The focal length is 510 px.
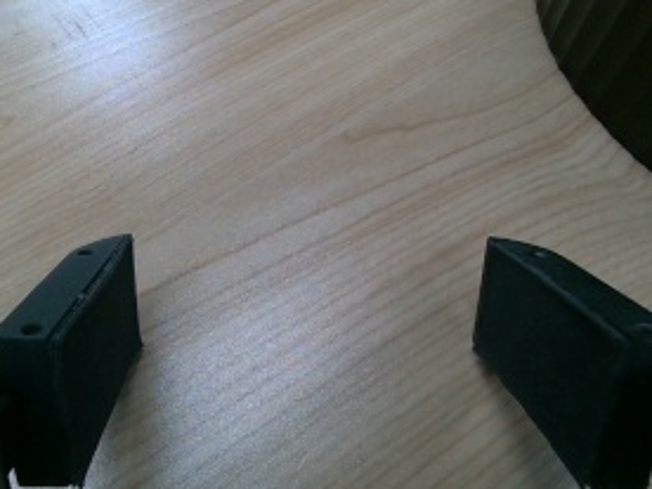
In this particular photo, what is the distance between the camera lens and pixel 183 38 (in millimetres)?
145

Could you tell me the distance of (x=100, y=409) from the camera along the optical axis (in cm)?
7.2

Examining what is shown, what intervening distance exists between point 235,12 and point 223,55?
0.019 m

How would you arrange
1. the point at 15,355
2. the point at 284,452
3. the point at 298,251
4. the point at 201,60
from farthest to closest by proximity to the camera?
the point at 201,60 → the point at 298,251 → the point at 284,452 → the point at 15,355

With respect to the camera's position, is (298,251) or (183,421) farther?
(298,251)

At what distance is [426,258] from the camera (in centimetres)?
11.8

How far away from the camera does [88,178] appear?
118 millimetres

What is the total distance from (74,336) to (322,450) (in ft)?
0.171

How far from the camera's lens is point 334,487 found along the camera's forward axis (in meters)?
0.092

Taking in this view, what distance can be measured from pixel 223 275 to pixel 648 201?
102 mm

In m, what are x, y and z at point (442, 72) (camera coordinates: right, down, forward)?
(0.032, -0.048, 0.148)

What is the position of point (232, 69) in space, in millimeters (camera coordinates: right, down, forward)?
(-26, -49, 141)

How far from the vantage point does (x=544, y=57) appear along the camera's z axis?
15.5 cm

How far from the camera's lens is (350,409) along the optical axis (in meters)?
0.099

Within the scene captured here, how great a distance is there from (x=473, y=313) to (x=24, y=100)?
124 mm

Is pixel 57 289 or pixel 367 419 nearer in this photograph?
pixel 57 289

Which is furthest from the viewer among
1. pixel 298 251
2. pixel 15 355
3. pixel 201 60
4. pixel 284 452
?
pixel 201 60

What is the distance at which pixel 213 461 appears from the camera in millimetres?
92

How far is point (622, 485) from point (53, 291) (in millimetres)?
80

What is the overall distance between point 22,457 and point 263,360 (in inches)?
1.90

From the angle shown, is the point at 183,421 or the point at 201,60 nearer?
the point at 183,421

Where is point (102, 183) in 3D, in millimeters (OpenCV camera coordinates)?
(-54, -15, 118)

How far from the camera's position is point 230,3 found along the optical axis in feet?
0.508
